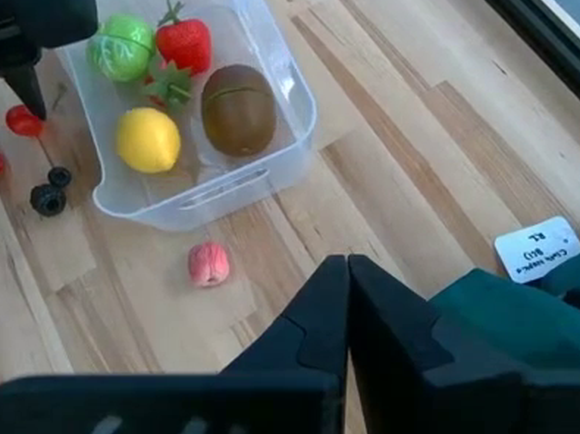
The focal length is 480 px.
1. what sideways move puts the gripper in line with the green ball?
Left 14.6 cm
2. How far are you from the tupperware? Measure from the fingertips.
22.2 cm
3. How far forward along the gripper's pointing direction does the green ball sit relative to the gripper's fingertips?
27.6 cm
